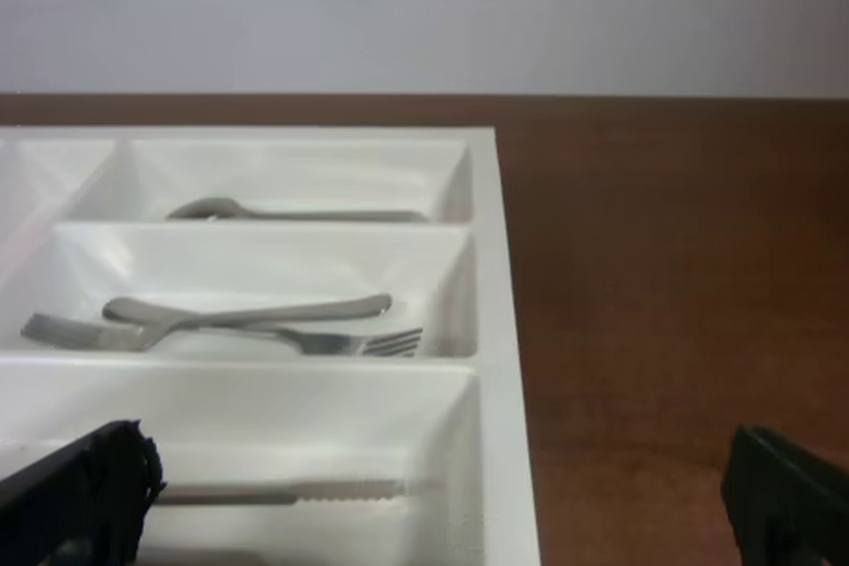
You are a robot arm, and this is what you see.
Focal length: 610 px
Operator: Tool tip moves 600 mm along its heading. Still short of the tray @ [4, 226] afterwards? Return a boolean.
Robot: false
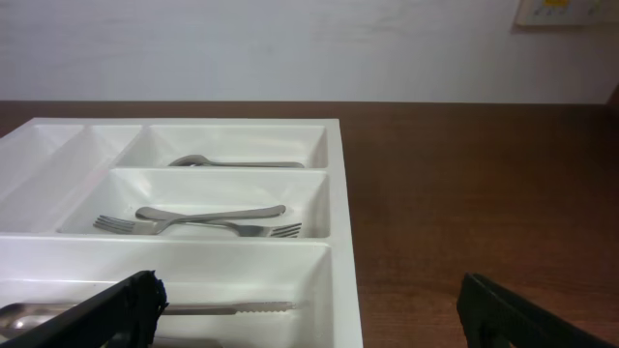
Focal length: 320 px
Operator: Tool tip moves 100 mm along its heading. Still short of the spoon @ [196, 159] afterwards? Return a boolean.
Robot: true
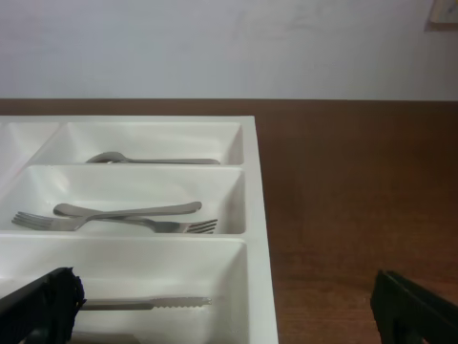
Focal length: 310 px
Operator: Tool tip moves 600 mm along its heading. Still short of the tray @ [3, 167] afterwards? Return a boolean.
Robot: false
